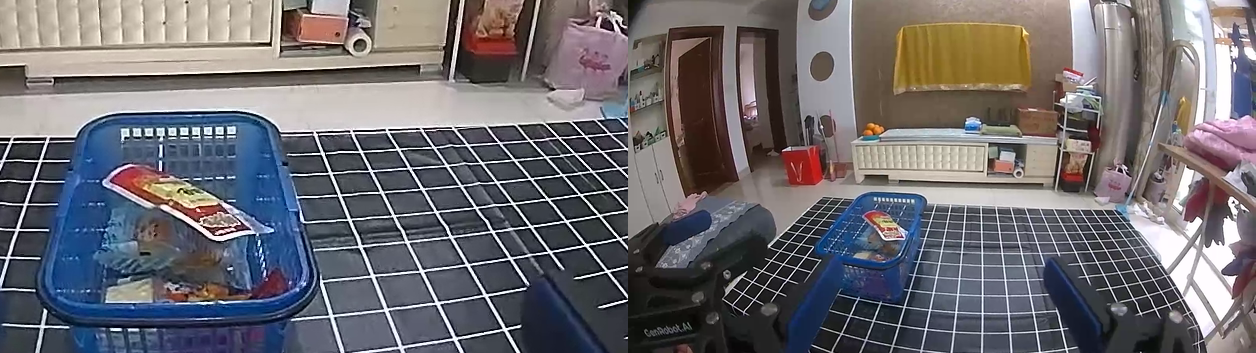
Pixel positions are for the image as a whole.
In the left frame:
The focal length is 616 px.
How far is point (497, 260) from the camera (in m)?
0.582
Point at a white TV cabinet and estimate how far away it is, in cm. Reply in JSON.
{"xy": [189, 11], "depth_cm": 190.4}
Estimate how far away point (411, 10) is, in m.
2.017
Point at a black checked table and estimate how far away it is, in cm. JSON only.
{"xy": [449, 321], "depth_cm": 50.5}
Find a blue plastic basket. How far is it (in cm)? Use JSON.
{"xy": [89, 236], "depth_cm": 48.9}
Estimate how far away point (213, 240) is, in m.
0.452
